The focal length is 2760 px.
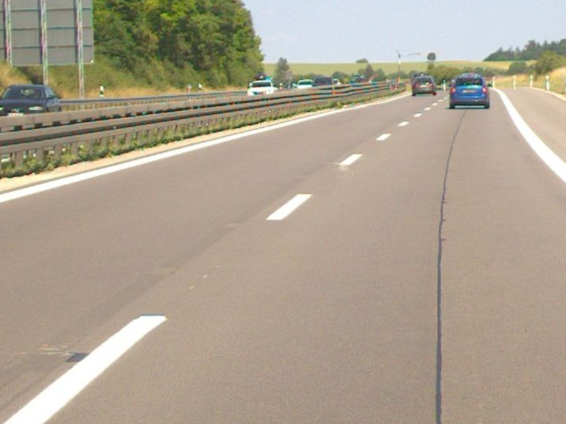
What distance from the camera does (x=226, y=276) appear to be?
20.9 metres

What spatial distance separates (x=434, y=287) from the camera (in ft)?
65.1

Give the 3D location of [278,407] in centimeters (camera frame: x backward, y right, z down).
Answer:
(-1268, -2, 89)

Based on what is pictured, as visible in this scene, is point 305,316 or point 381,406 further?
point 305,316

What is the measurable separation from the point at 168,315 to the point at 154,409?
490cm

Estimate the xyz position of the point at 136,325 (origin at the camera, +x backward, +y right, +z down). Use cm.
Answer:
(-1683, -89, 68)

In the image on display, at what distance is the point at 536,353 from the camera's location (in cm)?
1511

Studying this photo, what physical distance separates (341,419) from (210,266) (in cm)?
964

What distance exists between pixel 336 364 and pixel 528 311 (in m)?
3.41

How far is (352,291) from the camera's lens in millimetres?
19274

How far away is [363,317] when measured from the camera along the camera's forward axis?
17.5 m

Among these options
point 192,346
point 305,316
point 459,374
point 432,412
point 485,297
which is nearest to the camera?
point 432,412

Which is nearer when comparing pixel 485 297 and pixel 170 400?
pixel 170 400

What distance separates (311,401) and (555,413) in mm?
1155

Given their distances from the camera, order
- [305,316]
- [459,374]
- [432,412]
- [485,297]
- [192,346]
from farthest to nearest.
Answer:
[485,297] > [305,316] > [192,346] > [459,374] > [432,412]

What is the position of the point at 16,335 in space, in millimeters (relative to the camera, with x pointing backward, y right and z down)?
(-16100, -1532, 709)

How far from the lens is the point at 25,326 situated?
16694 millimetres

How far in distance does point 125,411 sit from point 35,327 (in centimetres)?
421

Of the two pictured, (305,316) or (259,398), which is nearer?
(259,398)

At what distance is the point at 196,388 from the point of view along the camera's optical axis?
13.5 meters

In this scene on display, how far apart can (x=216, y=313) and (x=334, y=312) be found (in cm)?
75

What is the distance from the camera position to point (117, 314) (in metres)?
17.5

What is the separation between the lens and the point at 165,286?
1998cm
